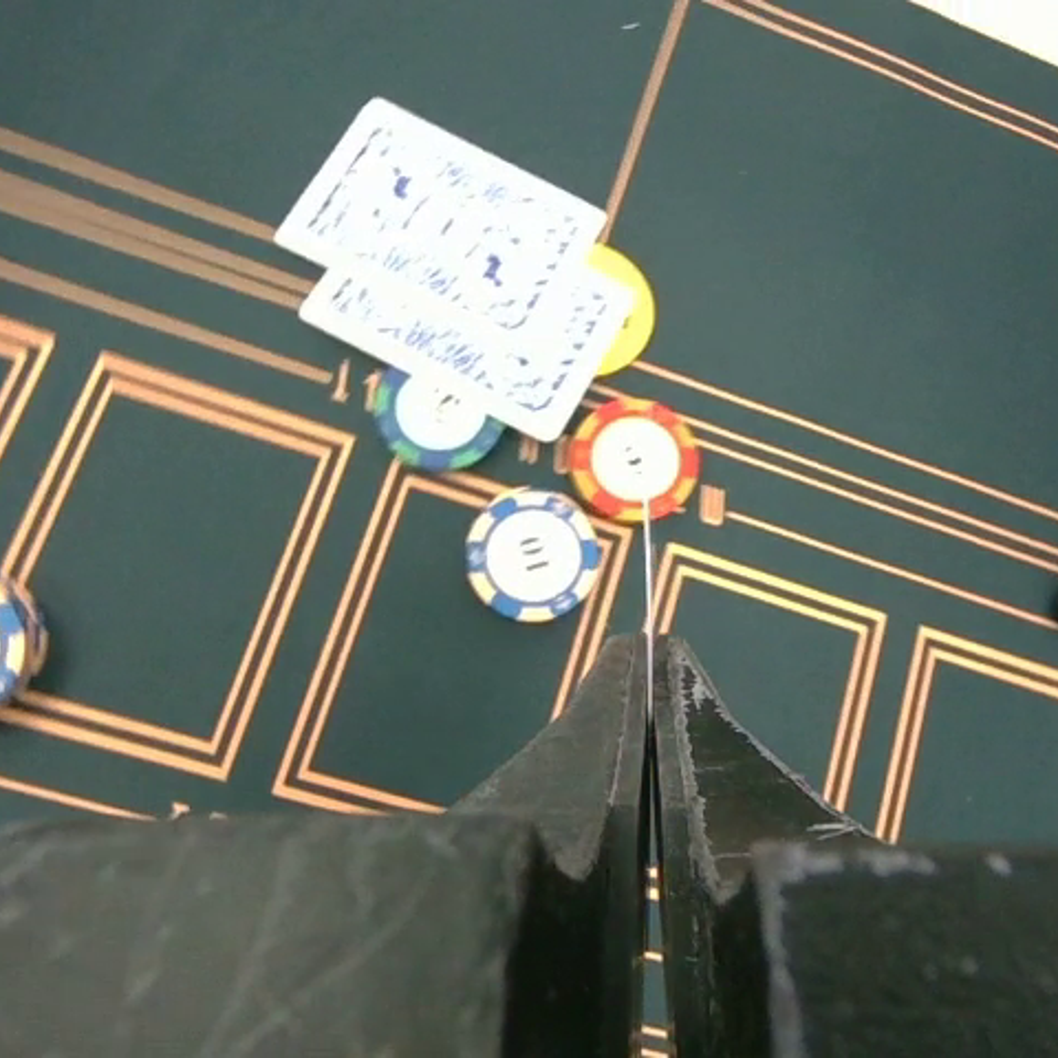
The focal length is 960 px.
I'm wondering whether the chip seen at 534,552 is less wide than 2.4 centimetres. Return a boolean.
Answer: False
